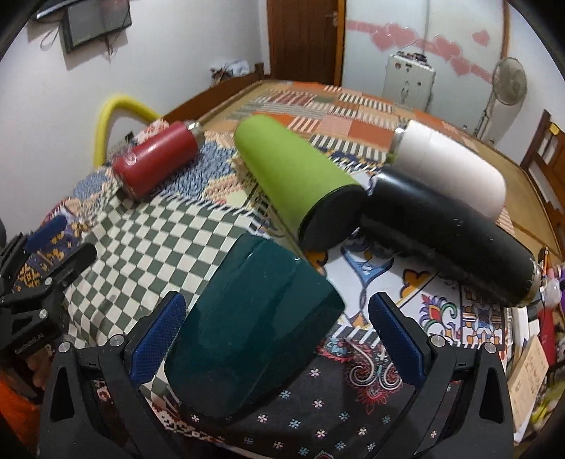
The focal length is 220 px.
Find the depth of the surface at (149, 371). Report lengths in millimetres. 64
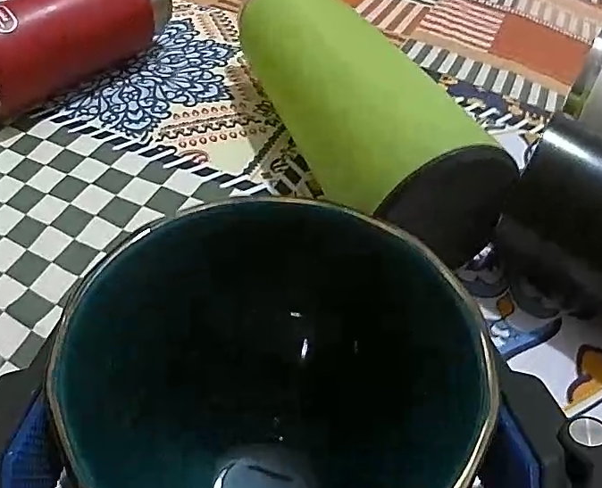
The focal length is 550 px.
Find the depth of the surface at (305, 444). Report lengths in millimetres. 137
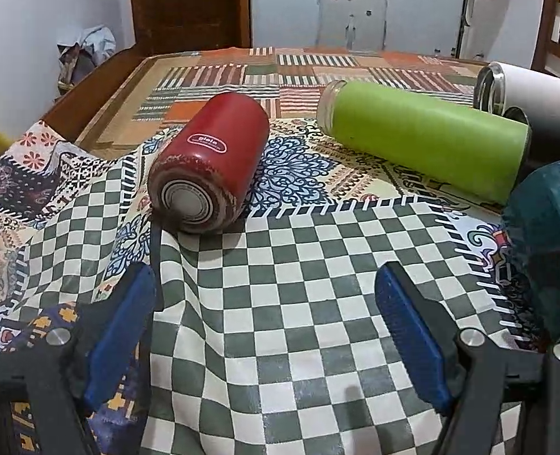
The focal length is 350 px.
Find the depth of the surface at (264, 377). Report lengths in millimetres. 146
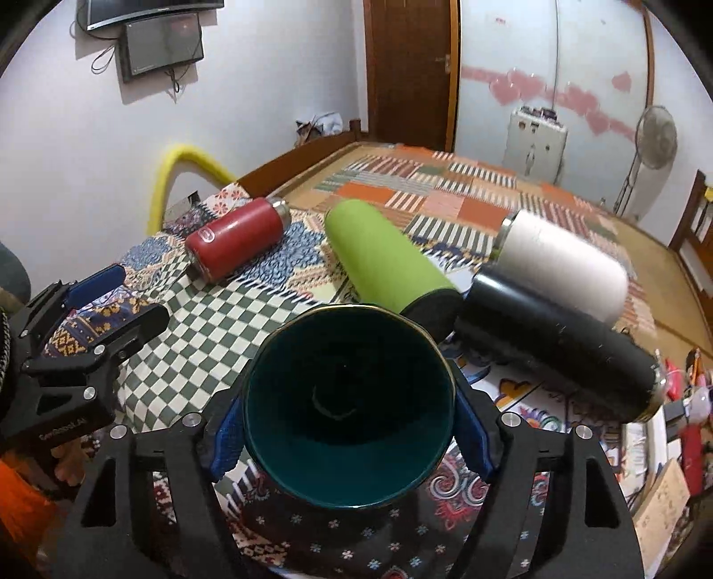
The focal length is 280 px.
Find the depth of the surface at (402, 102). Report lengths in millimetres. 2108
